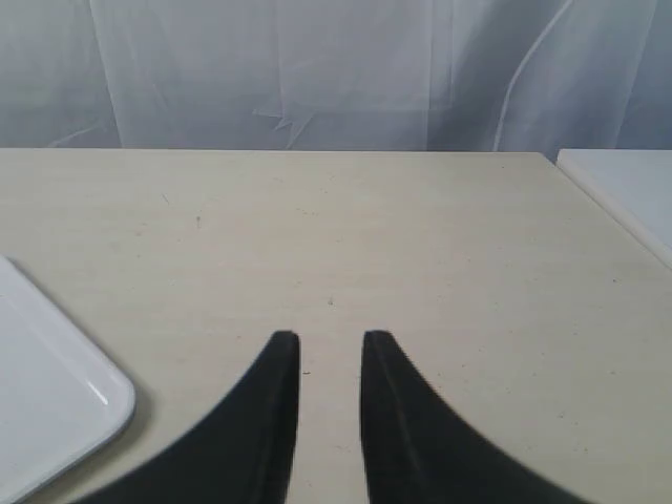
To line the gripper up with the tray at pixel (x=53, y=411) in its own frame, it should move 16.7 centimeters left and 14.0 centimeters down.
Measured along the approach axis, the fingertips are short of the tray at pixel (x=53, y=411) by 15.8 centimeters.
